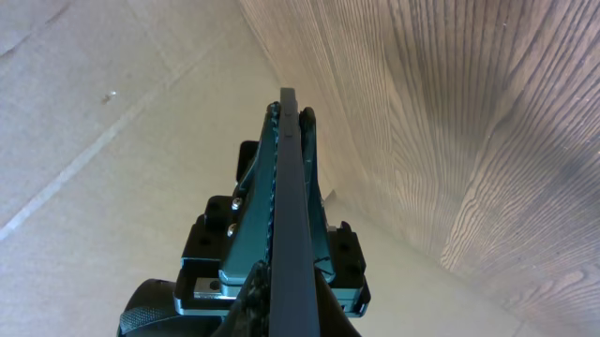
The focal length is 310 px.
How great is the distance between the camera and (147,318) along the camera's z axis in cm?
19.8

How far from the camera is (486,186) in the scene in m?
0.40

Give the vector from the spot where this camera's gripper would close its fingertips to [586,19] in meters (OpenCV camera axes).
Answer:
(0.180, -0.127, 0.093)

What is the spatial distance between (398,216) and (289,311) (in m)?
0.74

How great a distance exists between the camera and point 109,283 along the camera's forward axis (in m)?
0.55

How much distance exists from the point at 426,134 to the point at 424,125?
0.059 feet

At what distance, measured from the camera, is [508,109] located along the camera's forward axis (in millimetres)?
278

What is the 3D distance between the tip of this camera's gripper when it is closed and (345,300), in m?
0.07

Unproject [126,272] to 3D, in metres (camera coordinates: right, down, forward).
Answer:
(-0.324, 0.200, 0.571)

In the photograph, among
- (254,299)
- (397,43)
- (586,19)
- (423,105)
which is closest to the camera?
(254,299)

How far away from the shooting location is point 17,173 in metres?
0.37

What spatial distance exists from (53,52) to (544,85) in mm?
482

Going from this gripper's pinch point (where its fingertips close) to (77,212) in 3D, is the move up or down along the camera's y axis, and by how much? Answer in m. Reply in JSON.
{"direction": "down", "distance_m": 0.032}

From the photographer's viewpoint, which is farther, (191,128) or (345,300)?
(191,128)

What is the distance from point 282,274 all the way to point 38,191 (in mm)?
470

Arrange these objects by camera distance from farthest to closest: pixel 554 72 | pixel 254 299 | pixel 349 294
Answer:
pixel 554 72 → pixel 349 294 → pixel 254 299

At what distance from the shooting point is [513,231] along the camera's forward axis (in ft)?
1.45

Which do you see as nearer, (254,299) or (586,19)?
(254,299)

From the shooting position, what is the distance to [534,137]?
0.930 ft

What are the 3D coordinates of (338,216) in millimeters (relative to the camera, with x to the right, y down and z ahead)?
(143, 170, 1044)

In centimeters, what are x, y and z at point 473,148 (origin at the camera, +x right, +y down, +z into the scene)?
(20.7, -2.2, 35.4)

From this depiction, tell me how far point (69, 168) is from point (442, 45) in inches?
18.73

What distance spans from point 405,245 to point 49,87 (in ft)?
2.98

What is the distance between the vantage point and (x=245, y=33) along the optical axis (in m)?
0.49

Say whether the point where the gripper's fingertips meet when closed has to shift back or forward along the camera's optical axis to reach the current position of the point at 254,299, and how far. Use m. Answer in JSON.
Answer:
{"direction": "back", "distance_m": 0.027}

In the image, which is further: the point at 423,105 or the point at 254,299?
the point at 423,105

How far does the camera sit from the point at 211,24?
0.45m
